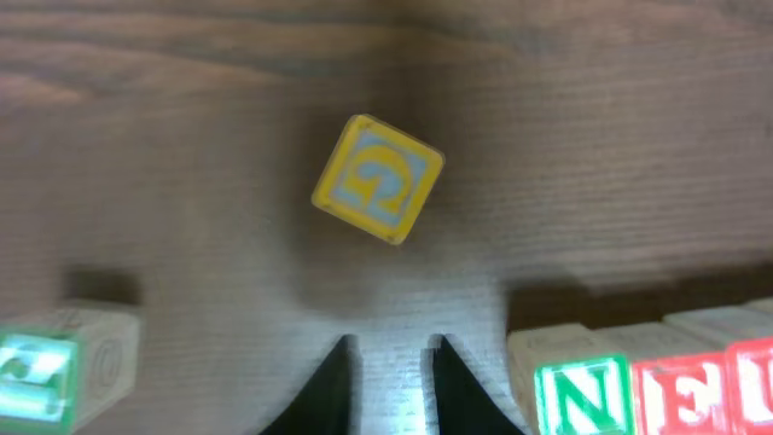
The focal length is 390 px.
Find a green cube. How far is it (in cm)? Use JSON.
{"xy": [583, 387], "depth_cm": 11.9}
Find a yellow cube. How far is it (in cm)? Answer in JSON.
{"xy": [382, 169], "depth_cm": 11.7}
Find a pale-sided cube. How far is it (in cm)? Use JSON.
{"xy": [89, 328], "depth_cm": 13.0}
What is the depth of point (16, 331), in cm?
12.2
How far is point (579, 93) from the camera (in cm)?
14.6
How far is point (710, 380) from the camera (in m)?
0.12
